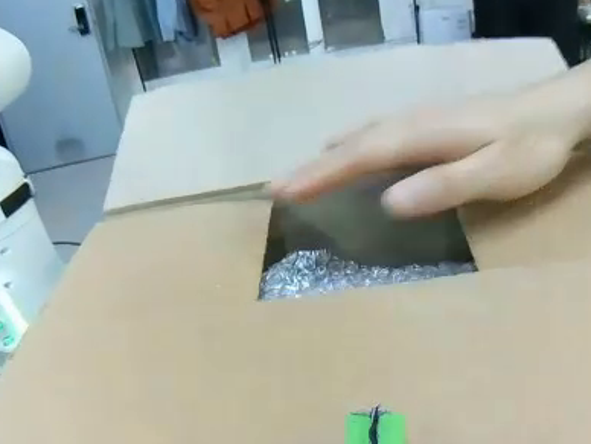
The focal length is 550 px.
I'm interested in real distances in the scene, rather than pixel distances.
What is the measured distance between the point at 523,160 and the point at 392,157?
0.07 meters

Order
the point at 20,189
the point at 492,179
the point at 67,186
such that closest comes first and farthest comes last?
the point at 492,179
the point at 20,189
the point at 67,186

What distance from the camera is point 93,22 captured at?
354.2 cm

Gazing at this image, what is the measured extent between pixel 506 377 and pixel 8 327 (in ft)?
2.22

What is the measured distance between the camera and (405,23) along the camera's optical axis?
3820mm

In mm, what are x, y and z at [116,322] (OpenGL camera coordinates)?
(-80, -43, -233)

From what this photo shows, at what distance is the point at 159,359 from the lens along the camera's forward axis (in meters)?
0.20

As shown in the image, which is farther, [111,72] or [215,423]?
[111,72]

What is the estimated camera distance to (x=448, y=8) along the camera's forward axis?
3608 millimetres

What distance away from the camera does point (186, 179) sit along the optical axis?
14.48 inches

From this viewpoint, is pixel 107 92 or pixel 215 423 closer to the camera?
pixel 215 423

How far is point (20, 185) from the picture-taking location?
0.65 metres

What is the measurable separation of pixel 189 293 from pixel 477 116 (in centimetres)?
17.2

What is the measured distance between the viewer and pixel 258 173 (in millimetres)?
357

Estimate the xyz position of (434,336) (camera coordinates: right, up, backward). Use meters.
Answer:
(0.051, -0.041, -0.194)

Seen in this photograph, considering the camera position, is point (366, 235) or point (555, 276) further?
point (366, 235)

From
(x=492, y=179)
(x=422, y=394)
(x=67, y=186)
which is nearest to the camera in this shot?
(x=422, y=394)

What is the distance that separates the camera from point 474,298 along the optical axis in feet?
0.68

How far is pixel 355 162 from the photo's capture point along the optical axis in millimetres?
301

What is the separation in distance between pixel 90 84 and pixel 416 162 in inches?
152.98

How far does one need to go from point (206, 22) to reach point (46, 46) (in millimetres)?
1167

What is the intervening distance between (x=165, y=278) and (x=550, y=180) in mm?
207

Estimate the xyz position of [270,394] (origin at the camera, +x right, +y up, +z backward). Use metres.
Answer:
(-0.009, -0.059, -0.183)
